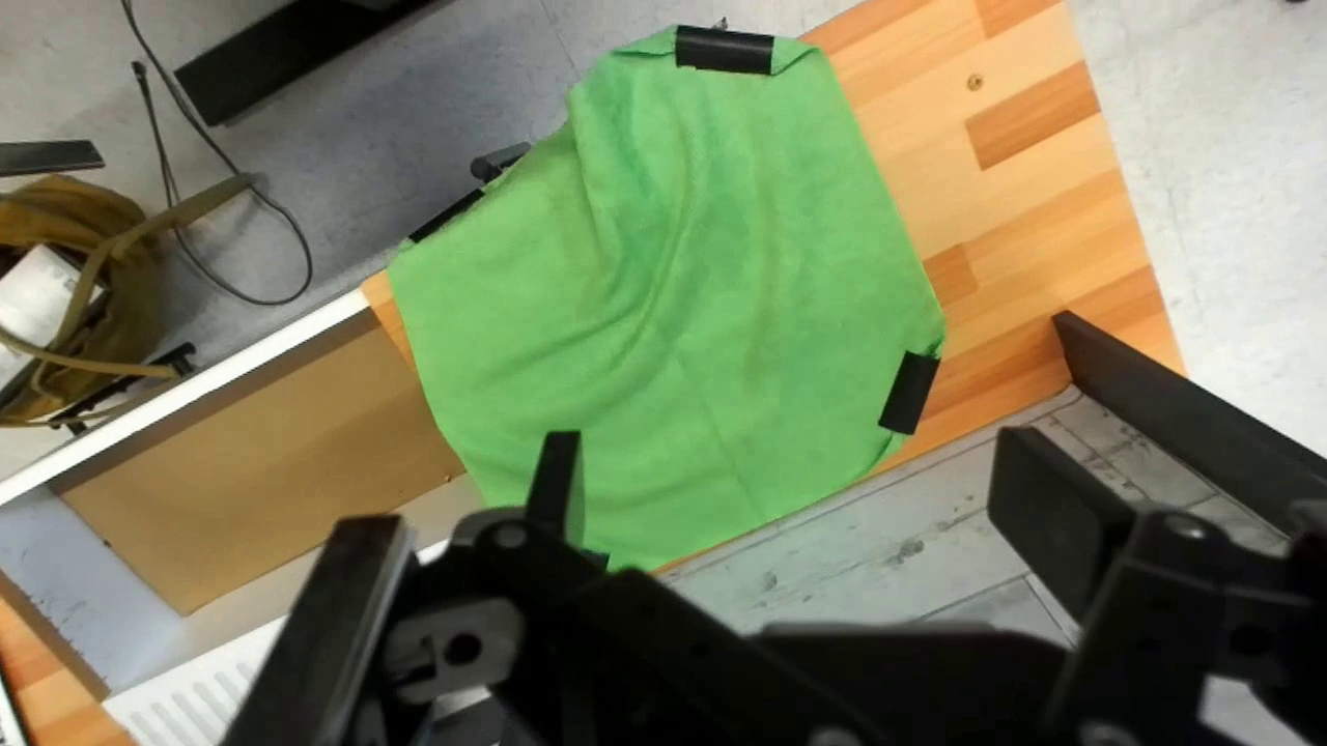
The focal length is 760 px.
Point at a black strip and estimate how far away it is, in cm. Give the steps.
Pixel: (711, 50)
Opposite edges: (675, 45), (772, 56)
Size in the image = √((772 − 675)² + (56 − 45)²) = 98 px
Actual size ≈ 5.1 cm
Depth = focal length × actual size / size in the image = 760 × 5.1 / 98 = 39.6 cm
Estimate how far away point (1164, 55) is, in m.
0.922
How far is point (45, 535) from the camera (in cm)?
54.9
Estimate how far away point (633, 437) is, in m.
0.473
